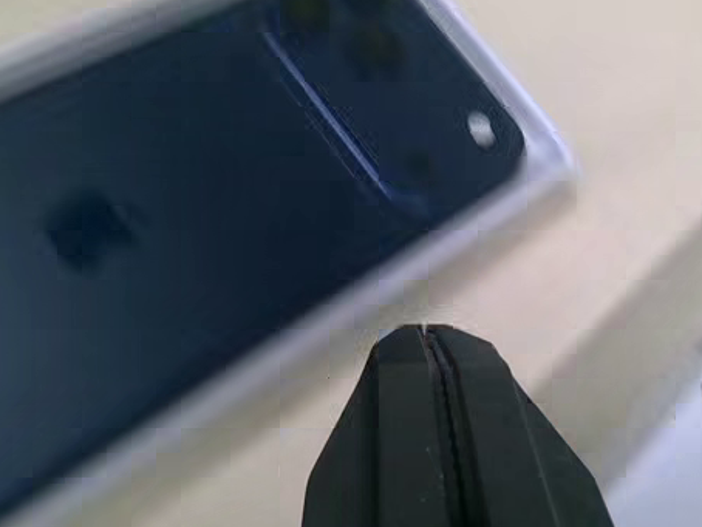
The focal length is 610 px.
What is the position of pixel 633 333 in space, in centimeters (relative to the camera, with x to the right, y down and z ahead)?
(8.2, 2.0, 17.2)

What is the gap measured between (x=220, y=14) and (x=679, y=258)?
15.5cm

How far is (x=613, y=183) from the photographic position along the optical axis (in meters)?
0.191

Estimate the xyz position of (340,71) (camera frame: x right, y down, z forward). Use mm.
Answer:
(-3, -55, 179)

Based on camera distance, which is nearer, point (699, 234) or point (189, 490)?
point (189, 490)

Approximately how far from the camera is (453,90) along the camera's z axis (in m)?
0.187

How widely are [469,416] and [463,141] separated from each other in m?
0.128

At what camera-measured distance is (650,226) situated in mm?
187

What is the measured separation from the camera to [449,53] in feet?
0.631

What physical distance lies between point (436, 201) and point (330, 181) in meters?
0.031

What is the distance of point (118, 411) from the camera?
13.8cm

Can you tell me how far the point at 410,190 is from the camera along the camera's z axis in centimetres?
17.2

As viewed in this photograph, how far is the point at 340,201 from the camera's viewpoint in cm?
16.6

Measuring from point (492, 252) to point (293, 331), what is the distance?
0.062 m

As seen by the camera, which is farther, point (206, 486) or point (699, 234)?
point (699, 234)

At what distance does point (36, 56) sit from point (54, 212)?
48 millimetres

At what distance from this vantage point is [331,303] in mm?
157

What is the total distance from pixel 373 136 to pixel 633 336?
9.4cm

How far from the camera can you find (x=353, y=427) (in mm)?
71

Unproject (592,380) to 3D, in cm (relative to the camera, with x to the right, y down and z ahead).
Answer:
(6.7, 3.2, 16.4)
